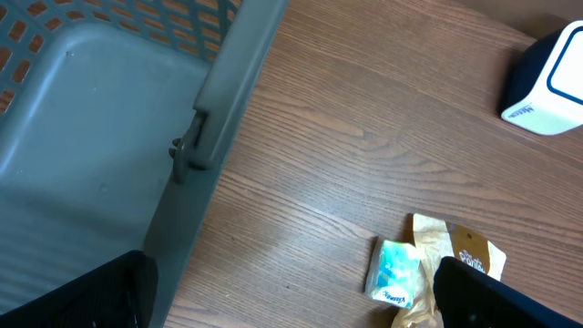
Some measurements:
Looking at this photo, what's the depth of the grey basket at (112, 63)? Reply in plain English.
Answer: Approximately 13.7 in.
How far to go forward till I'm level with the teal packet? Reply in plain English.
Answer: About 7.5 in, forward only.
Please tell me how far I should go up or down in the end effector's frame to center on the grey basket. Reply in plain English.
Answer: Offset is 1.1 in up.
What direction, left or right, puts the gripper in line with the teal packet? Reply in plain English.
Answer: Right, as far as I can tell.
Left of the end effector or right of it, where's the grey basket? Reply in plain English.
Answer: Left for the grey basket.
